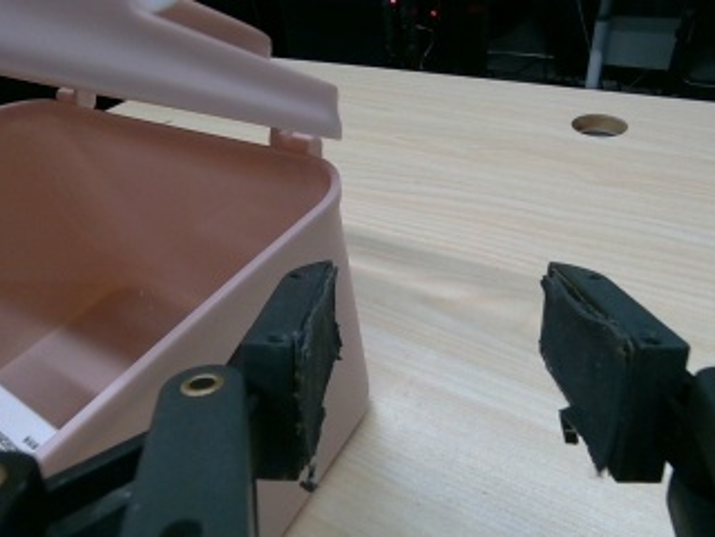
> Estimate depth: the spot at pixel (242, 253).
Around 24.1 centimeters
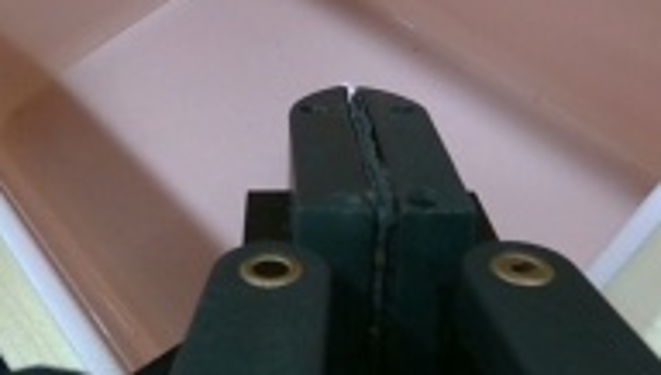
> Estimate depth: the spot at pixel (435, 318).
Around 8.1 centimeters
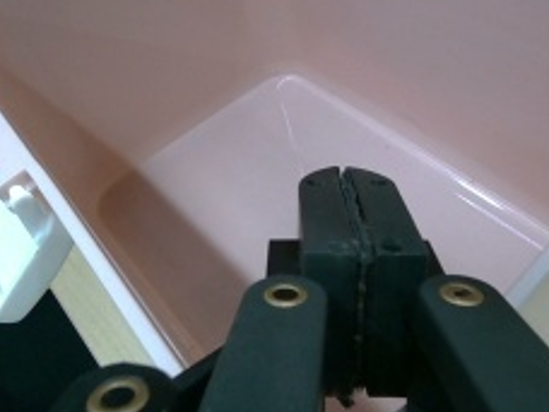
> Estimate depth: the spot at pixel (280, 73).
Around 31.5 centimeters
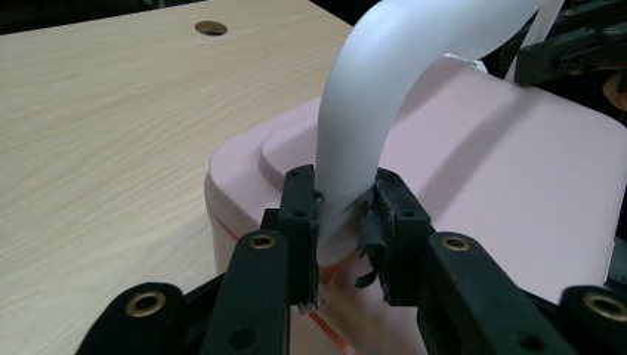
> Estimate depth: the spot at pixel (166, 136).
Around 33.9 centimeters
